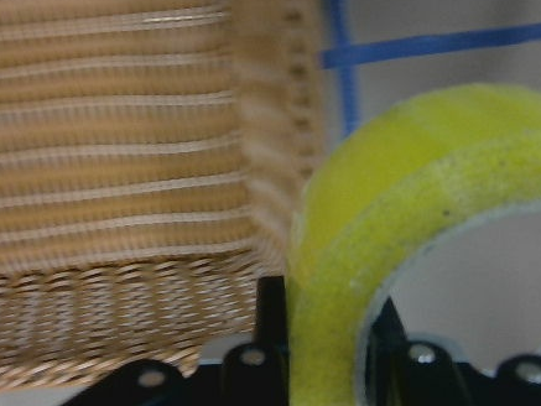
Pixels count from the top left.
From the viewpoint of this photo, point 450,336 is 38.2 cm away.
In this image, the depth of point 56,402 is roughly 38.9 cm.
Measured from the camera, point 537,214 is 34.6 cm away.
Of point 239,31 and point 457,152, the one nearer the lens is point 457,152.
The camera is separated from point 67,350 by 29.7 cm.
